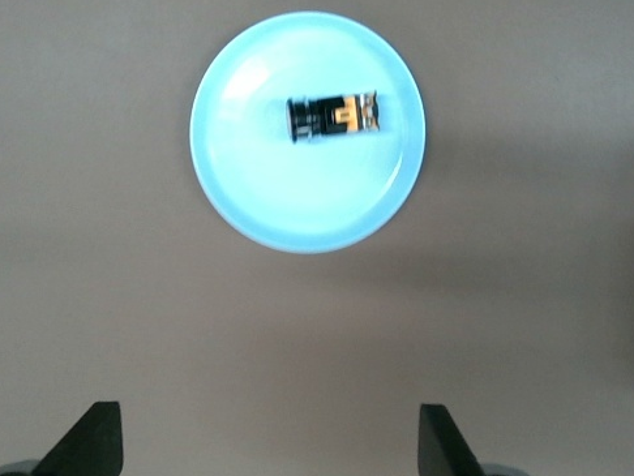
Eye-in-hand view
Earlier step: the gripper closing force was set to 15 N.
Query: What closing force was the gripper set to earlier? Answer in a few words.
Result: 15 N
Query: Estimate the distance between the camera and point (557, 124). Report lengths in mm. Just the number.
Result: 418
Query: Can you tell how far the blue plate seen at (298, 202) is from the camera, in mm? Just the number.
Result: 428
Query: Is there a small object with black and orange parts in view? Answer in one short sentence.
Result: Yes, there is a small object with black and orange parts.
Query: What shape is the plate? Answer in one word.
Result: Round
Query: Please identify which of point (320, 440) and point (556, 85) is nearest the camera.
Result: point (556, 85)
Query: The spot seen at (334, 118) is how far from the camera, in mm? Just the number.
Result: 376
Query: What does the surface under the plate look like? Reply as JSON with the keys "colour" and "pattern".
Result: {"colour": "grey-brown", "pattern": "plain"}
